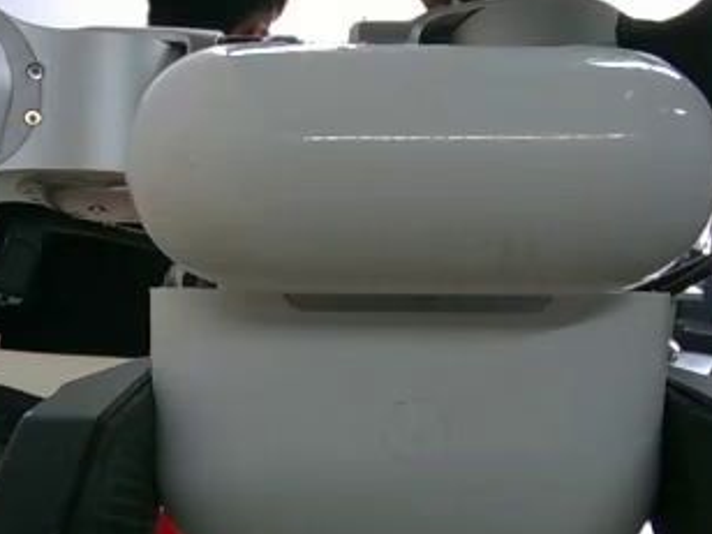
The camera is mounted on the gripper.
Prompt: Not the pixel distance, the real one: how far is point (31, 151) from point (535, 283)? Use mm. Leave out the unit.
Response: 223

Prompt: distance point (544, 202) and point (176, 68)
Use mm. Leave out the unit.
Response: 35

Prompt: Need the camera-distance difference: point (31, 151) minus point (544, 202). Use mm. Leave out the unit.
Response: 194

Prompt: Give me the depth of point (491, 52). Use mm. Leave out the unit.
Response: 82

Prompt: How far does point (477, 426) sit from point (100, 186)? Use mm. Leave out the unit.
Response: 215

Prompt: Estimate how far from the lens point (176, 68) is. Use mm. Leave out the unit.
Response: 84

